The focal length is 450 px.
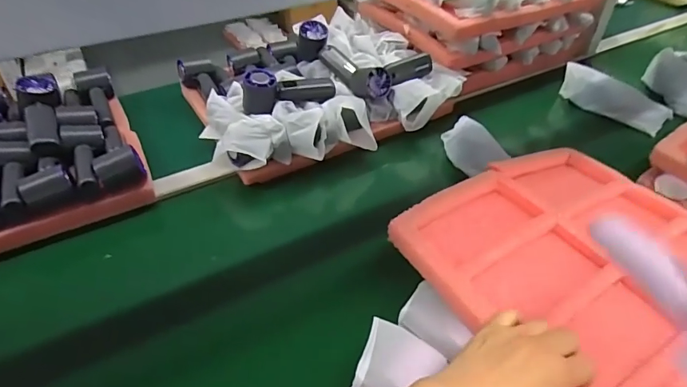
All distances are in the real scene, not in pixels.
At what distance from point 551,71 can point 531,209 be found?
2.157 ft

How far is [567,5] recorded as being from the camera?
3.128ft

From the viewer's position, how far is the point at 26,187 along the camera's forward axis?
0.601 m

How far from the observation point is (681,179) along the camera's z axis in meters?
0.650

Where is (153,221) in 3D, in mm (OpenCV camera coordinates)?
(-310, 45, 735)

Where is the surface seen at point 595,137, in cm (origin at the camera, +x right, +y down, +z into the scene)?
(50.6, -11.1, 90.4)

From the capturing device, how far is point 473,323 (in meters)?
0.418

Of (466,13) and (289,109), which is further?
(466,13)

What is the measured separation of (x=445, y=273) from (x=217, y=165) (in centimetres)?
42.3

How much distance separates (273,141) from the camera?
0.697m

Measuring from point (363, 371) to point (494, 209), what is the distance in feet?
0.806

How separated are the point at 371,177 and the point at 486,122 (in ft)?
1.517

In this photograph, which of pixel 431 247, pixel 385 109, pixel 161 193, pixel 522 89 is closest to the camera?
pixel 431 247

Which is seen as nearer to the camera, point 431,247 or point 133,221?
point 431,247

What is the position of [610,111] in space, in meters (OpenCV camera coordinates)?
(0.510, -0.156, 0.860)

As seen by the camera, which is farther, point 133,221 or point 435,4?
point 435,4

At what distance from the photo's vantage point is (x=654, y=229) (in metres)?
0.526

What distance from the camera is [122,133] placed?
76.5cm

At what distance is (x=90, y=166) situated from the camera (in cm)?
64.2

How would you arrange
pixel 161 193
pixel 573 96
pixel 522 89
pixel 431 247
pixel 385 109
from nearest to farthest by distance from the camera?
pixel 431 247 < pixel 161 193 < pixel 385 109 < pixel 573 96 < pixel 522 89

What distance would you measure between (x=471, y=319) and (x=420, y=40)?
0.669 metres

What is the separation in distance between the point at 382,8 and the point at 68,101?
0.691 m

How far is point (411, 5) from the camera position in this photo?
2.967 feet
